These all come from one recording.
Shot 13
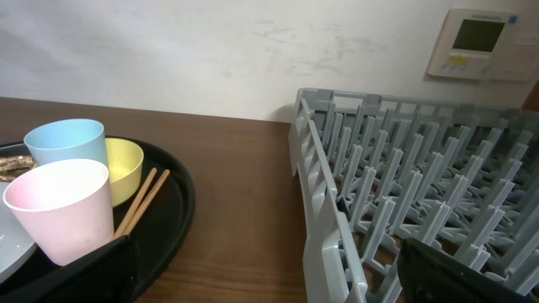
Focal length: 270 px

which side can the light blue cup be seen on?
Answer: left
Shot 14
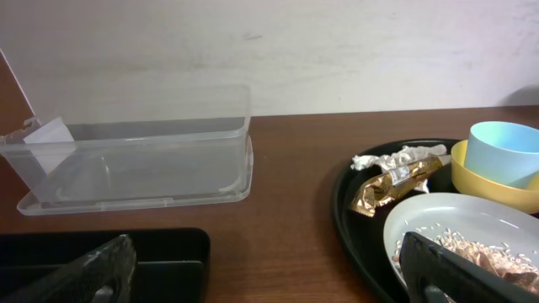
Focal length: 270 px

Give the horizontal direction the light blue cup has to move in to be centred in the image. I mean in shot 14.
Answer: left
